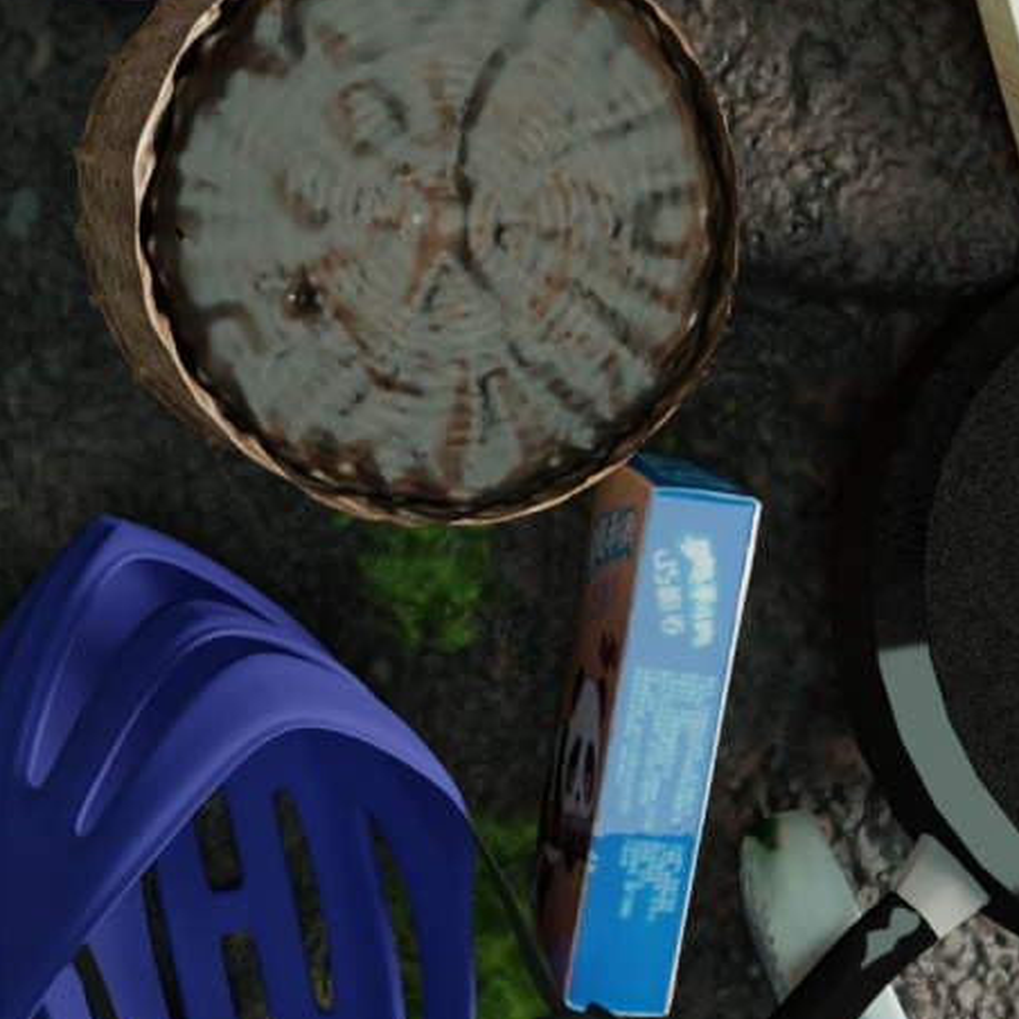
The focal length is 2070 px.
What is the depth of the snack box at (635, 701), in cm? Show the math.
Edges: (678, 458), (588, 1008)
Physical span ~ 16.4 cm
Span in the image = sqrt((678 - 588)**2 + (1008 - 458)**2) = 557 px
Distance from the camera = focal length * physical span / span in the image = 2070 * 16.4 / 557 = 60.9 cm
